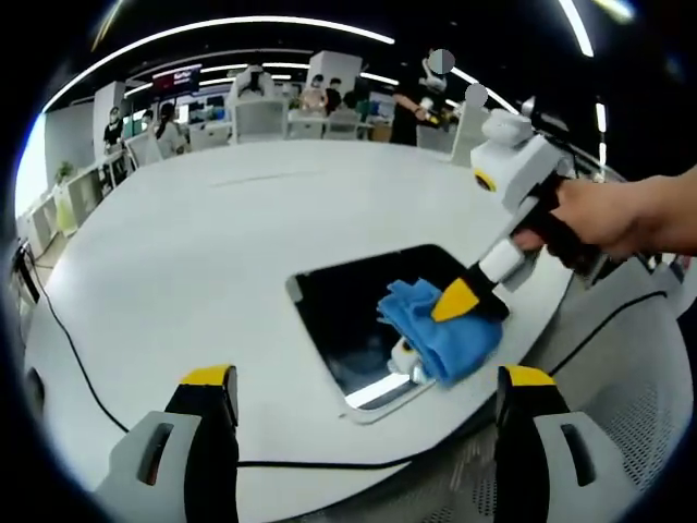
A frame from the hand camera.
**Question:** What is the distance between the camera and point (364,444)? Measure in mm.
**Answer:** Point (364,444) sits 131 millimeters from the camera.

**Question:** Find the depth of point (334,95). Measure in mm.
**Answer:** Along the camera's viewing axis, point (334,95) is 3488 millimeters out.

**Question:** Tell me how far into the scene point (388,102) sits, measured from the camera. Measure in mm.
**Answer:** The camera's distance to point (388,102) comes out to 3704 millimeters.

**Question:** Could you estimate how far point (511,233) is from the camera? Measure in mm.
**Answer:** From where the picture was taken, point (511,233) is about 141 millimeters away.

**Question:** How long would a straight line from point (388,102) to point (209,171) be? Measure in mm.
**Answer:** A straight line from point (388,102) to point (209,171) would be 4428 millimeters long.

